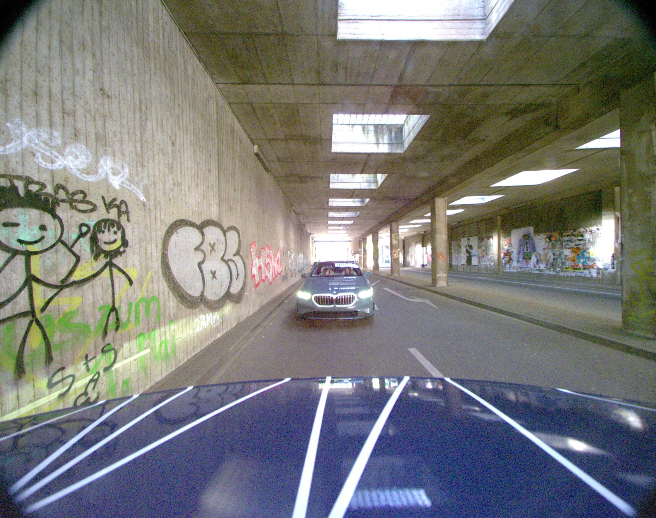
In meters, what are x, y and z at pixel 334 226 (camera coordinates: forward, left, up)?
(23.21, -0.51, 3.56)

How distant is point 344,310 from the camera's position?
4976 millimetres

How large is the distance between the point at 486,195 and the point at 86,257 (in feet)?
50.1

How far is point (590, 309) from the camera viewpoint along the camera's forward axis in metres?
6.62

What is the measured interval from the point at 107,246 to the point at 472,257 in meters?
24.4

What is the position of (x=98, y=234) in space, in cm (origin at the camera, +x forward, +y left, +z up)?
(214, 215, 26)

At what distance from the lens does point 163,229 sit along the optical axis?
3038 millimetres

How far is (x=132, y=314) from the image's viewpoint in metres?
2.52

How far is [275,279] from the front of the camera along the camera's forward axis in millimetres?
9485

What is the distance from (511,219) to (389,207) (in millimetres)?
9514

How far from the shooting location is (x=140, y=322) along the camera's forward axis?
261 cm

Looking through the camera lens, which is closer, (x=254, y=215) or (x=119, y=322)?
(x=119, y=322)

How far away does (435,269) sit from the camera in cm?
1061

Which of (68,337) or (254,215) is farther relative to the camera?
(254,215)

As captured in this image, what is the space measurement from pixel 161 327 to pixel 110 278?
0.95 m

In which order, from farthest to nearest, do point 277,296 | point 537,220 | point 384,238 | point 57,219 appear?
point 384,238 > point 537,220 > point 277,296 > point 57,219

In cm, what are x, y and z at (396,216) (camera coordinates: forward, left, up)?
(1617, -476, 316)

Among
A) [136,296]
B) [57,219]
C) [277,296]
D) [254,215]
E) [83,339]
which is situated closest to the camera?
[57,219]

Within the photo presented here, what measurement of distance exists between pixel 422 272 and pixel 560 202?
1351 cm

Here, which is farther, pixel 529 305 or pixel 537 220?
pixel 537 220

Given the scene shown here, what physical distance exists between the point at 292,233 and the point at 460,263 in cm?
1784

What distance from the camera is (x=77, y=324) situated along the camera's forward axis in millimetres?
1966

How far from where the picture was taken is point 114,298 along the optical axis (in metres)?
2.31
